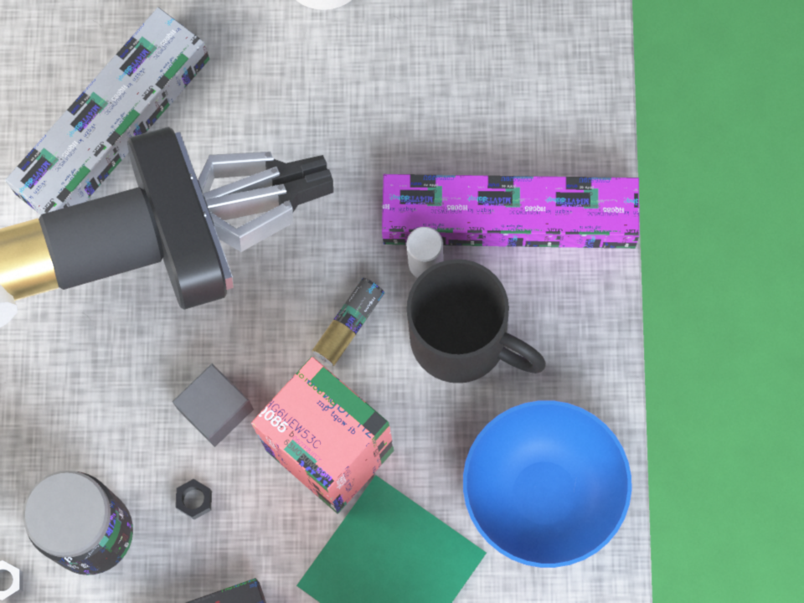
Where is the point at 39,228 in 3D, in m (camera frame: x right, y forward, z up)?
(-0.258, 1.425, 0.052)

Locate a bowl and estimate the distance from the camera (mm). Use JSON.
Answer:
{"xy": [547, 484], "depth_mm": 1520}

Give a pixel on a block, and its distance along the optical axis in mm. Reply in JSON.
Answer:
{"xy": [213, 404], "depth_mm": 1509}

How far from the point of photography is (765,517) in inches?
95.47

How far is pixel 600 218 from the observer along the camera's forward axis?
5.040 feet

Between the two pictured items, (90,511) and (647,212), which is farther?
(647,212)

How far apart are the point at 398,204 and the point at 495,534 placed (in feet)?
0.865

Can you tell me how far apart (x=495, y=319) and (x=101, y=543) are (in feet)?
1.146

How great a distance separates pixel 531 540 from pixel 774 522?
0.988 meters

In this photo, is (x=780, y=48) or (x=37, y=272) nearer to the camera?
(x=37, y=272)

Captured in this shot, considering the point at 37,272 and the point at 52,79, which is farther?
the point at 52,79

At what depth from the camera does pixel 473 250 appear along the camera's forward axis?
1.572m

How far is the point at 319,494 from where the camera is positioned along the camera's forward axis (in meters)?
1.495

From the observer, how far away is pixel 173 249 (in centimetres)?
141.6

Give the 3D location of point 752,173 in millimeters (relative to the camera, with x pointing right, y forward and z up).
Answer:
(443, 2533, 161)

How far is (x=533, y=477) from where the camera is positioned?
1.522 m

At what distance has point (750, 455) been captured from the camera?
244.4 cm

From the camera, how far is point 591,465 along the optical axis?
4.973 ft

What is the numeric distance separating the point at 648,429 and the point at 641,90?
0.440 meters
